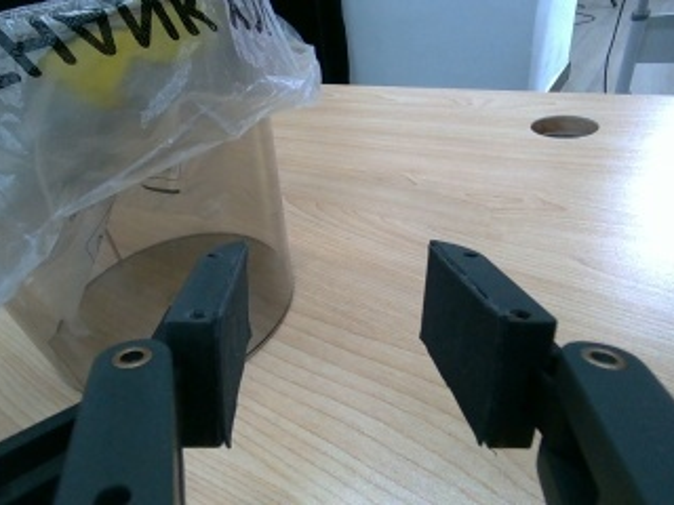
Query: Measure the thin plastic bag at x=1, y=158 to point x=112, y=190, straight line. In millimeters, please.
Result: around 32 millimeters
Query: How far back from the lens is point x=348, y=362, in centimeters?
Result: around 21.3 centimeters
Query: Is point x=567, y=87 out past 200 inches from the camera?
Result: no
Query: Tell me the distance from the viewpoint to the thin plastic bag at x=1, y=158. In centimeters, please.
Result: around 12.6 centimeters
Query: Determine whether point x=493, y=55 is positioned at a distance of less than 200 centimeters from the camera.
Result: yes
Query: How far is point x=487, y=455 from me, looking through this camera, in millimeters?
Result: around 171 millimeters
